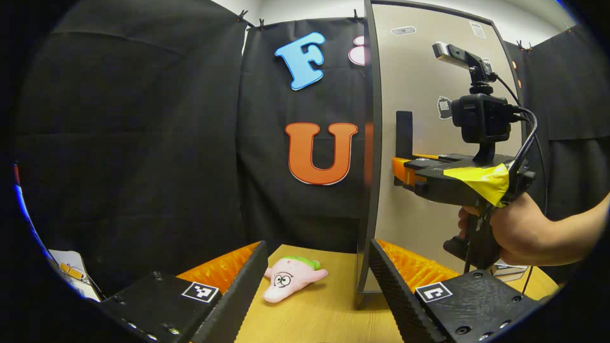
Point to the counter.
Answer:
[326, 318]

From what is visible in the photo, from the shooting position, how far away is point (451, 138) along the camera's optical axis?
0.952 feet

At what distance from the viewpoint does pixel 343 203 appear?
0.75 m

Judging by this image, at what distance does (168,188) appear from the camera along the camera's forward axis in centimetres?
63.1

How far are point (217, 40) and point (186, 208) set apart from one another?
84.6cm

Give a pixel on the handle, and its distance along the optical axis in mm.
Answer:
(404, 133), 302 mm

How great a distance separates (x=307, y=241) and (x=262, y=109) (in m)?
0.66

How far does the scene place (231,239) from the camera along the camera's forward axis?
33.38 inches

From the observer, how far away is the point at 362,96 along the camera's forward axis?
2.345 ft

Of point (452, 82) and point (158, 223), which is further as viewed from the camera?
point (158, 223)

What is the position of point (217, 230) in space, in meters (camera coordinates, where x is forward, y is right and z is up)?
(0.795, -0.380, -0.295)

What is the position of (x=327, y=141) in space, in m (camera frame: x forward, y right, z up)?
(0.746, 0.085, 0.126)

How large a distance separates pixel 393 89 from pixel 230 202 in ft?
2.62

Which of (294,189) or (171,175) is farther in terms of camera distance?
(294,189)

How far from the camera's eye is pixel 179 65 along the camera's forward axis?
0.60 m

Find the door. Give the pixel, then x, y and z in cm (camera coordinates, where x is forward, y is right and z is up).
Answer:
[428, 114], at (30.0, 21.7, 11.2)

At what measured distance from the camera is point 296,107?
79.7 cm

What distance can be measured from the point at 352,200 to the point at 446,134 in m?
0.49

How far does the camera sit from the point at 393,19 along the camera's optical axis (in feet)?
0.96

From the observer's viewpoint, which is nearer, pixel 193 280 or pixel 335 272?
pixel 193 280
